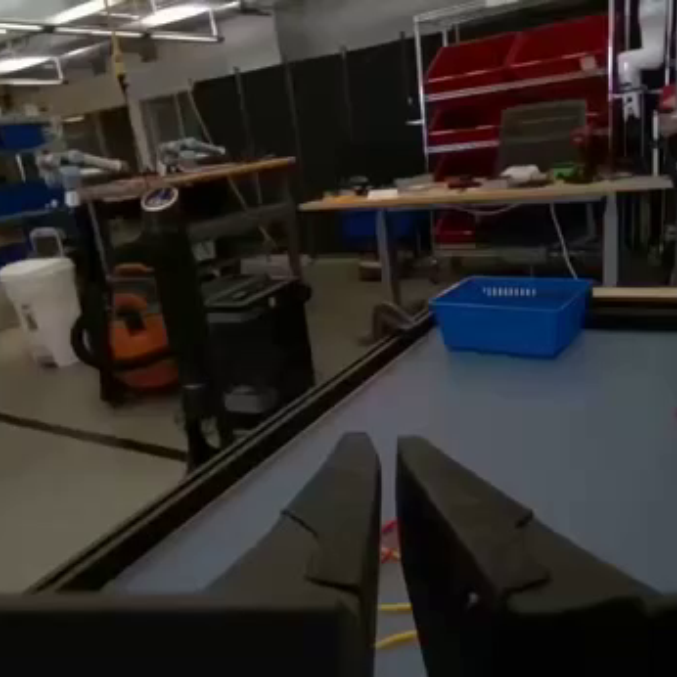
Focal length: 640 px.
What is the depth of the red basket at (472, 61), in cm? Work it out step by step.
Actual size ≈ 48.4 cm
Edge pixels: (426, 71), (505, 58)
Size in pixels = √((505 − 426)² + (71 − 58)²) = 80 px
Depth = focal length × actual size / size in pixels = 640 × 48.4 / 80 = 387.2 cm
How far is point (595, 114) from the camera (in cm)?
330.5
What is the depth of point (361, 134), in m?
4.409
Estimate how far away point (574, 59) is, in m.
3.405
